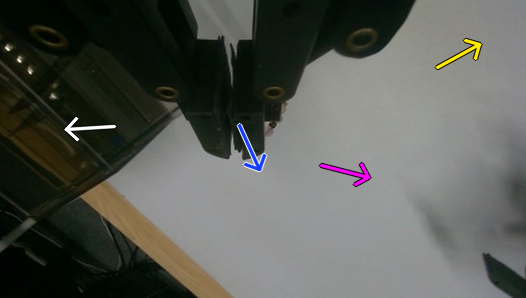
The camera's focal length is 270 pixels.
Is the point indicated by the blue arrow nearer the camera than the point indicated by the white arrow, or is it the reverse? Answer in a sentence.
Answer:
Of the point indicated by the blue arrow and the point indicated by the white arrow, the lower depth value goes to the point indicated by the white arrow.
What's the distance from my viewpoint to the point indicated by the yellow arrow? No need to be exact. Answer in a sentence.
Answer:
The range from the camera to the point indicated by the yellow arrow is 22cm.
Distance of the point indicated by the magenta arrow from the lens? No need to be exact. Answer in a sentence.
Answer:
Judging by eye, the point indicated by the magenta arrow is 30cm from the camera.
